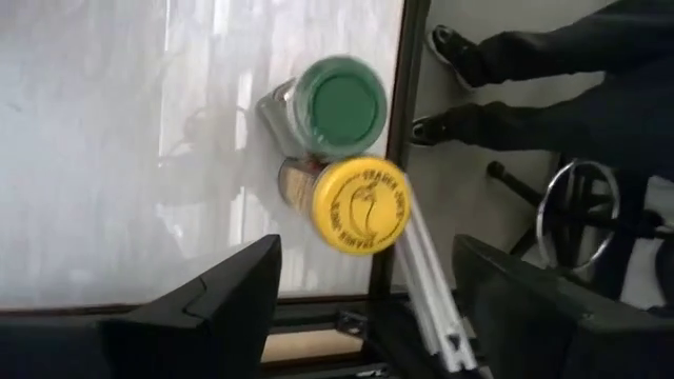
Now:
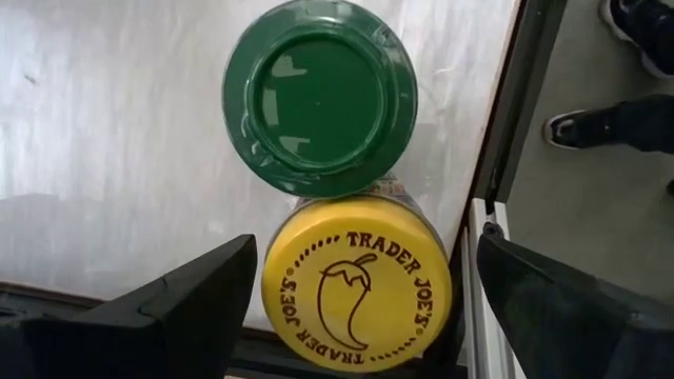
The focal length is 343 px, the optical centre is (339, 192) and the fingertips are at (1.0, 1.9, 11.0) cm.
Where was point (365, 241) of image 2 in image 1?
[371, 175]
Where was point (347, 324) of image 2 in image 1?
[365, 223]
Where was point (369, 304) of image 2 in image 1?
[375, 209]
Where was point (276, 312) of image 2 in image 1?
[328, 223]
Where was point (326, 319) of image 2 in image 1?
[355, 221]
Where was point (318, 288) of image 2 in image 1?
[350, 204]
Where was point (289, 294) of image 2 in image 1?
[335, 211]
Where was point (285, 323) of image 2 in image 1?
[332, 230]
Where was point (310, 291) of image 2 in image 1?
[346, 207]
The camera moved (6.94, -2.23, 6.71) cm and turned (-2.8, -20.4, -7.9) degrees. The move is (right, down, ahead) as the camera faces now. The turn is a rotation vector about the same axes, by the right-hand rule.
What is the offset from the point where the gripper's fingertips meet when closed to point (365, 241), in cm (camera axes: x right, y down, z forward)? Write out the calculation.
Same point in image 1: (371, 175)
Lens distortion: small
Corrected for the turn = (371, 175) rotated by (2.8, 20.4, 7.9) degrees = (508, 169)
Disparity in x = 508 - 365 = 143 px
Pixels from centre = 508 - 339 = 169 px
Depth = (focal length * move right - pixels from centre * move ahead) / disparity = (343 * 6.94 - 169 * 6.71) / 143 = (2380.42 - 1133.99) / 143 = 1246.43 / 143 = 8.7 cm
Right of the camera = (x - centre x) * depth / focal length = (365 - 339) * 8.7 / 343 = 0.7 cm
Down from the camera = (y - centre y) * depth / focal length = (241 - 192) * 8.7 / 343 = 1.2 cm
From the fingertips = (right, down, depth) - fingertips = (0.7, 1.2, 8.7) - (1.0, 1.9, 11.0) = (-0.3, -0.7, -2.3) cm
Is that point where the fingertips would close? maybe
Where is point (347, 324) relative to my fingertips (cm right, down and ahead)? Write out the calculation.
Same point in image 1: (365, 223)
Lens distortion: small
Corrected for the turn = (365, 223) rotated by (2.8, 20.4, 7.9) degrees = (492, 221)
Disparity in x = 492 - 347 = 145 px
Pixels from centre = 492 - 339 = 153 px
Depth = (focal length * move right - pixels from centre * move ahead) / disparity = (343 * 6.94 - 153 * 6.71) / 145 = (2380.42 - 1026.63) / 145 = 1353.79 / 145 = 9.3 cm
Right of the camera = (x - centre x) * depth / focal length = (347 - 339) * 9.3 / 343 = 0.2 cm
Down from the camera = (y - centre y) * depth / focal length = (324 - 192) * 9.3 / 343 = 3.6 cm
From the fingertips = (right, down, depth) - fingertips = (0.2, 3.6, 9.3) - (1.0, 1.9, 11.0) = (-0.8, 1.7, -1.7) cm
Is that point where the fingertips would close? maybe
